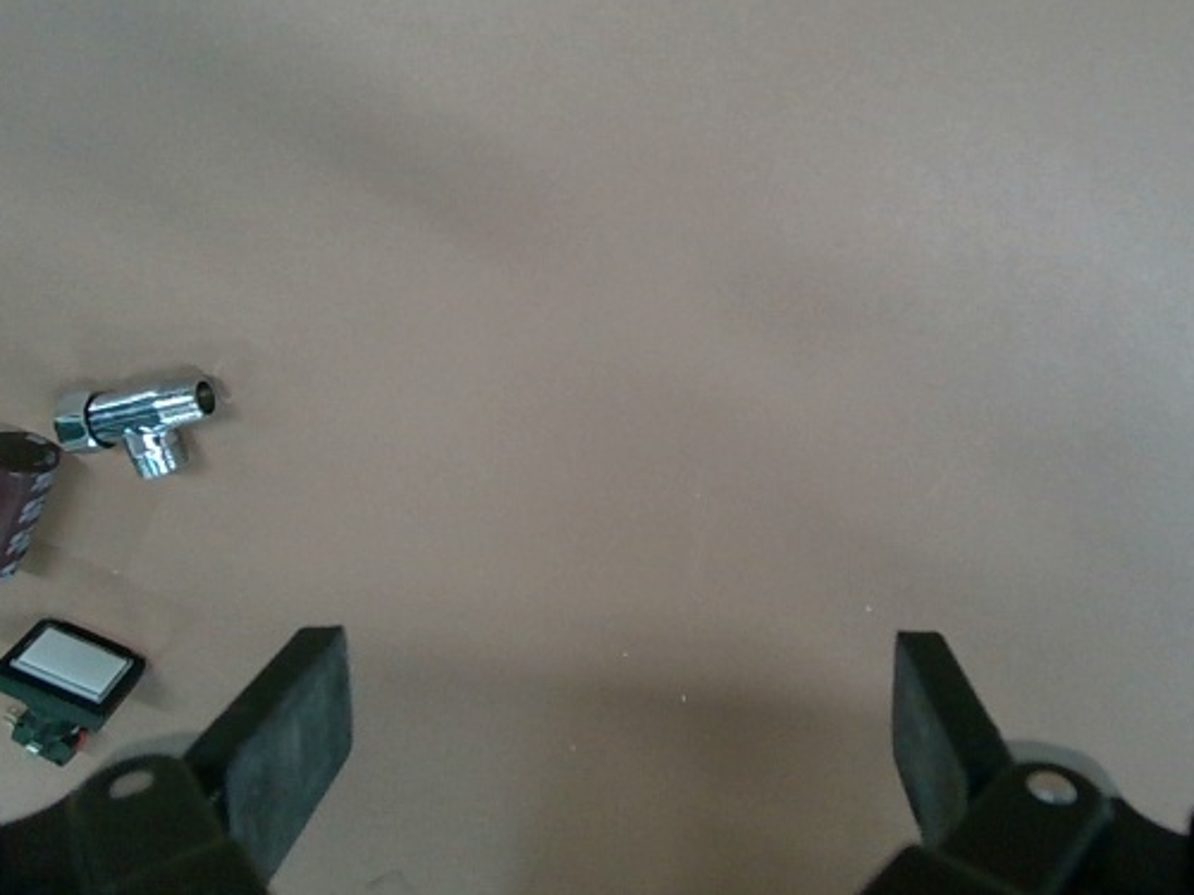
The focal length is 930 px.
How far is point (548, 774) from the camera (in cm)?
44.4
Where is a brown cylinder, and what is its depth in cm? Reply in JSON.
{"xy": [10, 471], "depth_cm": 37.3}
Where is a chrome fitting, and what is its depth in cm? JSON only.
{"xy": [149, 416], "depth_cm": 37.3}
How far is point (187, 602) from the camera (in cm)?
41.8
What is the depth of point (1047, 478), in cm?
40.6
